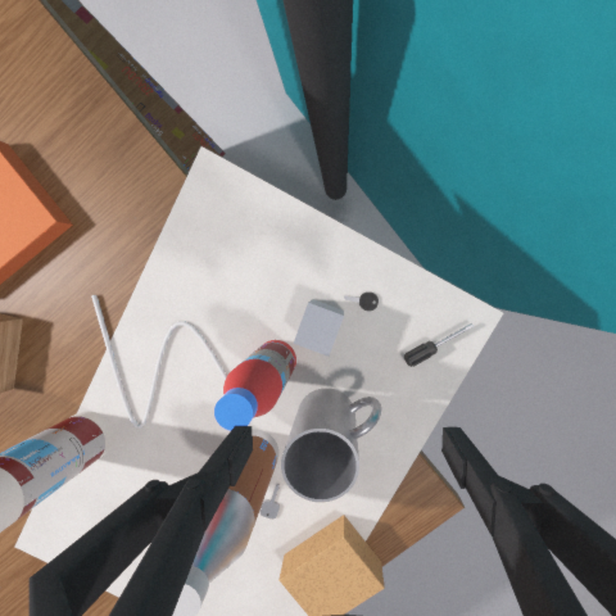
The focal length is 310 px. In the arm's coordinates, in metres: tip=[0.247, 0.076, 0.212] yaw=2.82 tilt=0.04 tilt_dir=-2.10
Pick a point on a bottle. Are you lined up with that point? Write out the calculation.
Bottle: pixel (256, 384)
Going straight down, the gripper lands at: (345, 343)
Gap right in the picture ~ -0.076 m
Gap up in the picture ~ -0.007 m
Picture right, in the arm's axes = (cos(yaw), sin(yaw)) = (cos(2.82), sin(2.82)) = (-0.949, 0.316)
Picture up, in the arm's axes = (-sin(yaw), cos(yaw)) = (-0.316, -0.949)
Move = gap right * picture right + gap up * picture up = -0.076 * (-0.949, 0.316) + (-0.007) * (-0.316, -0.949) = (0.074, -0.017) m
Goal = tip + move = (0.247, 0.076) + (0.074, -0.017) = (0.321, 0.059) m
Distance to move = sqrt(0.074**2 + (-0.017)**2) = 0.076 m
Lined up (within 0.02 m)? 0.076 >= 0.02, so no
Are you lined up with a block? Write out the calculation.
Block: pixel (318, 327)
Going straight down, the gripper lands at: (345, 343)
Gap right in the picture ~ -0.028 m
Gap up in the picture ~ 0.028 m
Picture right, in the arm's axes = (cos(yaw), sin(yaw)) = (cos(2.82), sin(2.82)) = (-0.949, 0.316)
Picture up, in the arm's axes = (-sin(yaw), cos(yaw)) = (-0.316, -0.949)
Move = gap right * picture right + gap up * picture up = -0.028 * (-0.949, 0.316) + 0.028 * (-0.316, -0.949) = (0.018, -0.035) m
Goal = tip + move = (0.247, 0.076) + (0.018, -0.035) = (0.265, 0.041) m
Distance to move = sqrt(0.018**2 + (-0.035)**2) = 0.039 m
Lined up (within 0.02 m)? 0.039 >= 0.02, so no
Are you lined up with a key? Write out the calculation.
Key: pixel (365, 300)
Going straight down, the gripper lands at: (345, 343)
Gap right in the picture ~ 0.025 m
Gap up in the picture ~ 0.052 m
Picture right, in the arm's axes = (cos(yaw), sin(yaw)) = (cos(2.82), sin(2.82)) = (-0.949, 0.316)
Picture up, in the arm's axes = (-sin(yaw), cos(yaw)) = (-0.316, -0.949)
Move = gap right * picture right + gap up * picture up = 0.025 * (-0.949, 0.316) + 0.052 * (-0.316, -0.949) = (-0.040, -0.041) m
Goal = tip + move = (0.247, 0.076) + (-0.040, -0.041) = (0.207, 0.035) m
Distance to move = sqrt((-0.040)**2 + (-0.041)**2) = 0.057 m
Lined up (within 0.02 m)? 0.057 >= 0.02, so no
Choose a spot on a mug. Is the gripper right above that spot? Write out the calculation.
Mug: pixel (322, 453)
Going straight down, the gripper lands at: (345, 343)
Gap right in the picture ~ -0.027 m
Gap up in the picture ~ -0.128 m
Picture right, in the arm's axes = (cos(yaw), sin(yaw)) = (cos(2.82), sin(2.82)) = (-0.949, 0.316)
Picture up, in the arm's axes = (-sin(yaw), cos(yaw)) = (-0.316, -0.949)
Move = gap right * picture right + gap up * picture up = -0.027 * (-0.949, 0.316) + (-0.128) * (-0.316, -0.949) = (0.066, 0.113) m
Goal = tip + move = (0.247, 0.076) + (0.066, 0.113) = (0.313, 0.189) m
Distance to move = sqrt(0.066**2 + 0.113**2) = 0.131 m
Lined up (within 0.02 m)? 0.131 >= 0.02, so no
